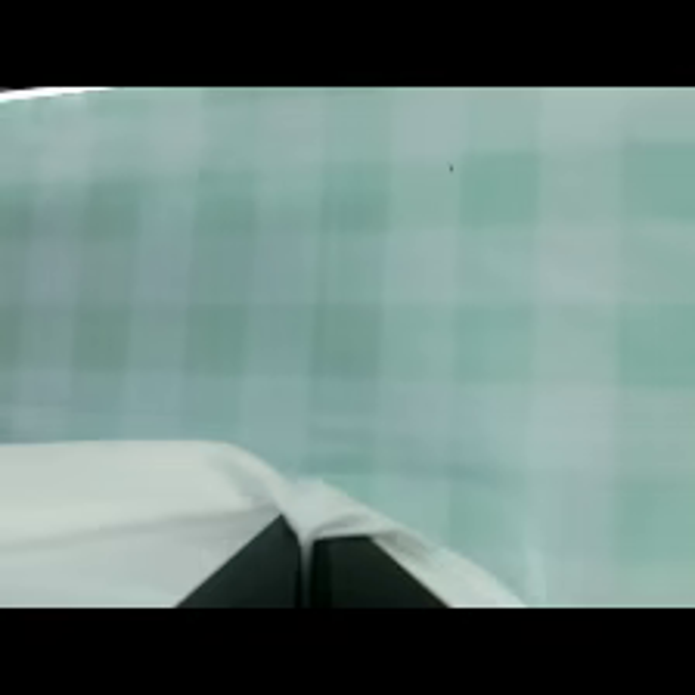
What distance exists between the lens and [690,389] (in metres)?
0.341

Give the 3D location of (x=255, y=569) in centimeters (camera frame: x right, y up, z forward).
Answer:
(-0.9, -3.8, 14.6)

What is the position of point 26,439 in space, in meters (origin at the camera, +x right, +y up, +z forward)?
(-0.176, -0.034, 0.455)

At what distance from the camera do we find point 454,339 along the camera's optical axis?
0.381 m

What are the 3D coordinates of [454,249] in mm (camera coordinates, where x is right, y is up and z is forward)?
(83, 75, 389)

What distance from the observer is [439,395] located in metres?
0.380

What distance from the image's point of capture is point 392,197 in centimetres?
40.4

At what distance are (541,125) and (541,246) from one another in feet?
0.219

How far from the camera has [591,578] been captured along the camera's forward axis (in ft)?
1.126

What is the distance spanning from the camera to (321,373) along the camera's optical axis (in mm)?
403

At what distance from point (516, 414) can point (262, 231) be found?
182 mm

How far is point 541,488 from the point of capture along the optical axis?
1.169 ft

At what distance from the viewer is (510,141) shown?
1.265 ft

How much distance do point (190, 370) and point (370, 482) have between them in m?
0.129

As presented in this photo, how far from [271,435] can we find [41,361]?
16.6cm

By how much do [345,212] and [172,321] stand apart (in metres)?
0.124

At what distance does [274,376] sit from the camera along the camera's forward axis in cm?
41.2

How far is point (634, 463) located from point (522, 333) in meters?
0.084
